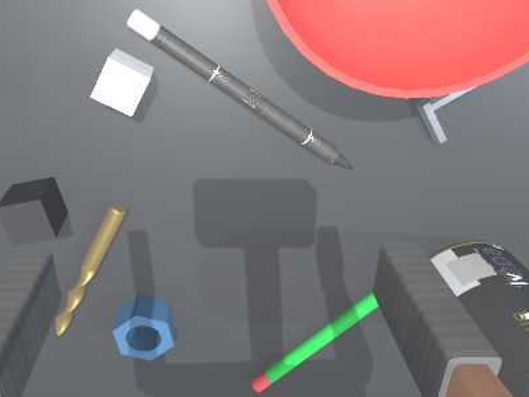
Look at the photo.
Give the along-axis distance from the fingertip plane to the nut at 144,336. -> 10.6 cm
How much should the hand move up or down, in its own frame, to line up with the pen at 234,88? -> 1.8 cm up
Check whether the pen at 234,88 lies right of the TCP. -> Yes
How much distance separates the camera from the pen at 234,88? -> 19.9 cm
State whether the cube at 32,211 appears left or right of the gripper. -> Left
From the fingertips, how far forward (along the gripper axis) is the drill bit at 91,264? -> 10.2 cm
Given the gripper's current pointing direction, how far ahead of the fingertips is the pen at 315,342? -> 10.8 cm
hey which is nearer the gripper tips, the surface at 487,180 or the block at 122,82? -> The block at 122,82
